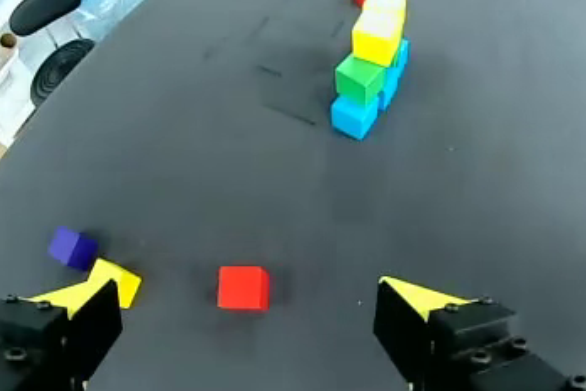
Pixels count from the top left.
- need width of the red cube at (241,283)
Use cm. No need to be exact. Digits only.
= 3
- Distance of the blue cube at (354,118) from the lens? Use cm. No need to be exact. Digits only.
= 28
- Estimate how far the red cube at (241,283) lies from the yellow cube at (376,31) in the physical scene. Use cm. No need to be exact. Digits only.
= 21
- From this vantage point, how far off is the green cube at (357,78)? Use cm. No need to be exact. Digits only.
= 26
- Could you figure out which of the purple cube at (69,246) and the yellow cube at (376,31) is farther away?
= purple cube
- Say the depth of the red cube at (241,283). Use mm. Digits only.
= 234
